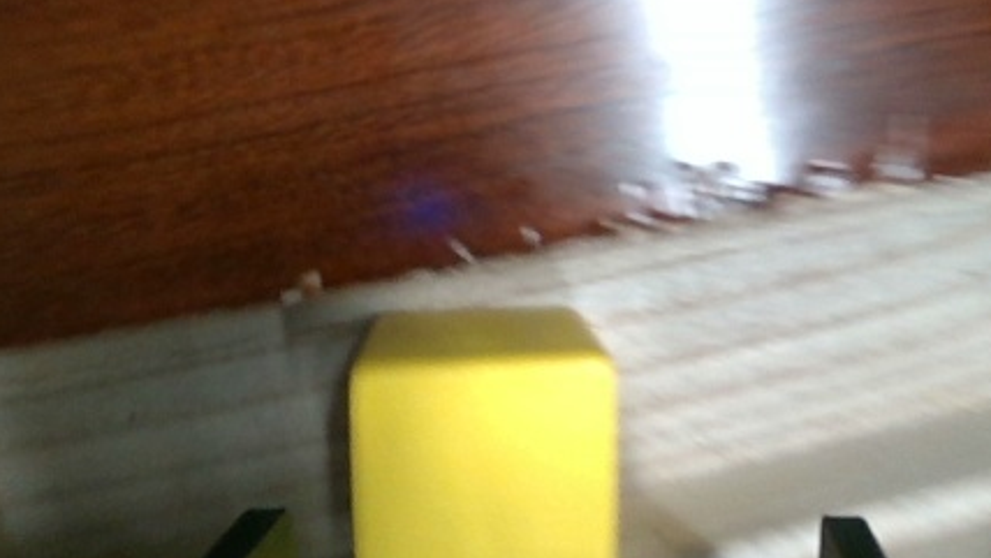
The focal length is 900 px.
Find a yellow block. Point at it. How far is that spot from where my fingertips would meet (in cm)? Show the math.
Where the fingertips would meet: pixel (565, 538), depth ≈ 16.4 cm
Yellow block: pixel (482, 406), depth ≈ 16.6 cm
Forward = object depth - fingertip depth = 16.6 - 16.4 = 0.2 cm
Right of the fingertips ≈ -1.5 cm
Down from the fingertips ≈ -2.4 cm
Distance = √(forward² + right² + down²) = √(0.2² + (-1.5)² + (-2.4)²) = 2.8 cm
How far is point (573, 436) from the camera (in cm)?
17.0
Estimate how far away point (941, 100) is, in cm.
13.9
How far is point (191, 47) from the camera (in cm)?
11.9
